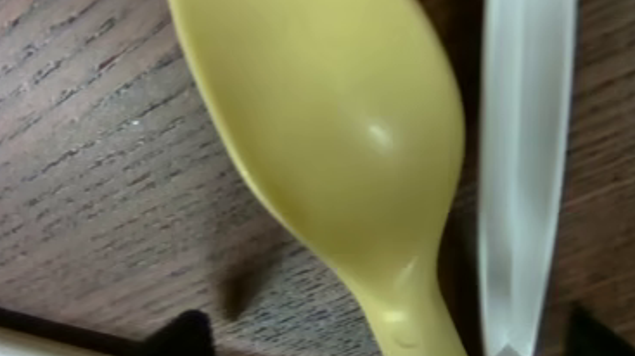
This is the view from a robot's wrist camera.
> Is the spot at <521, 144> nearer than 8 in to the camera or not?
Yes.
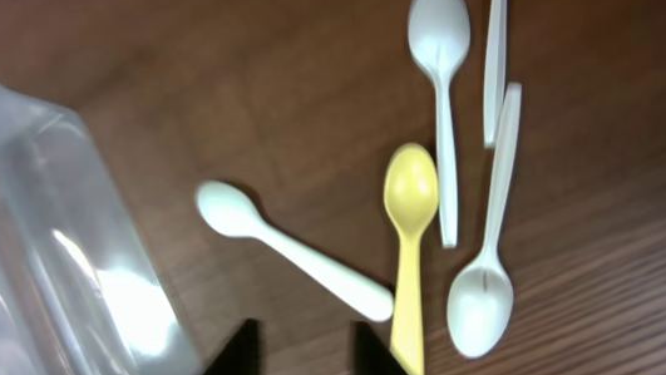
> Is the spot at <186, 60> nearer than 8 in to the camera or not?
No.
